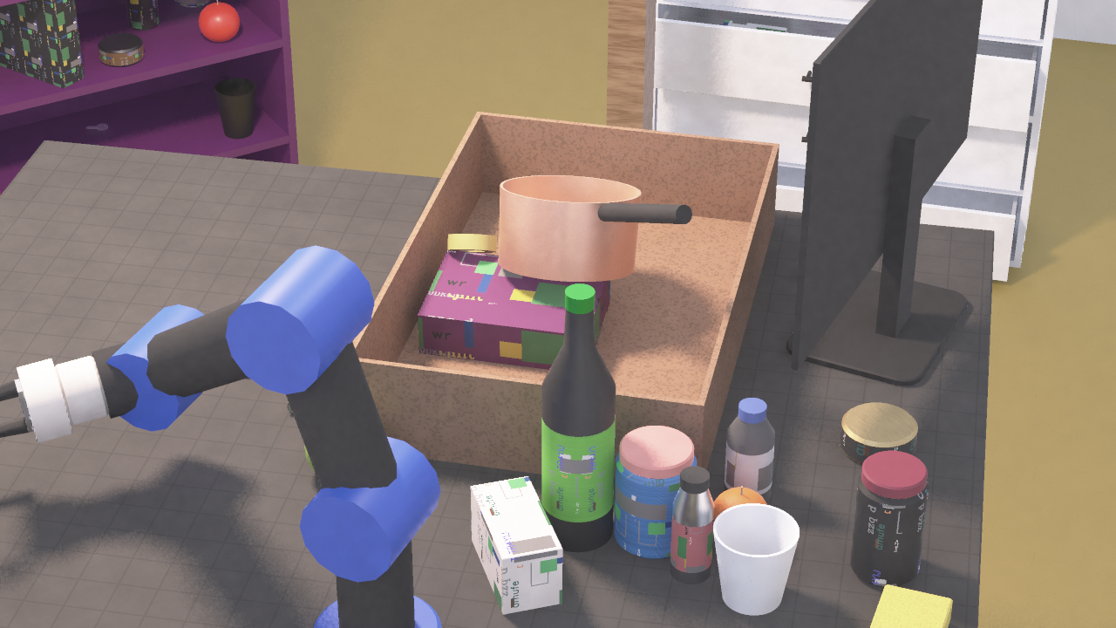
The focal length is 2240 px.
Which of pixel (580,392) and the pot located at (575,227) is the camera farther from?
The pot located at (575,227)
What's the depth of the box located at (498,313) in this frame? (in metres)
2.64 meters
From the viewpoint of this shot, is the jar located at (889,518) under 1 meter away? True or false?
False
